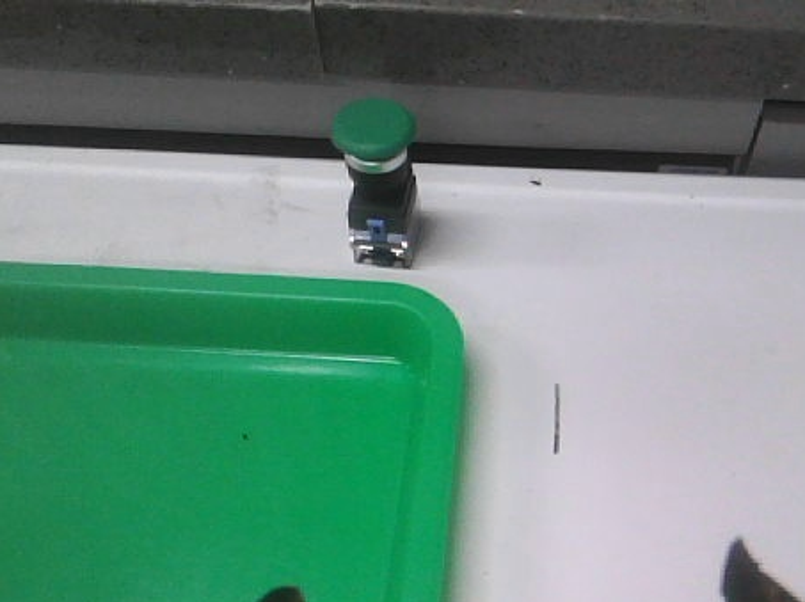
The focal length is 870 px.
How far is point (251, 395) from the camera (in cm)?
39.4
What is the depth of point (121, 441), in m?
0.378
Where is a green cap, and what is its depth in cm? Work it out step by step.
Location: (375, 128)
Opposite edges: (333, 129), (414, 129)
Size in pixels = 414 - 333 = 81 px
Real size ~ 3.6 cm
Distance = focal length * real size / size in pixels = 870 * 3.6 / 81 = 38.7 cm
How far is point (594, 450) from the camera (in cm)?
38.4
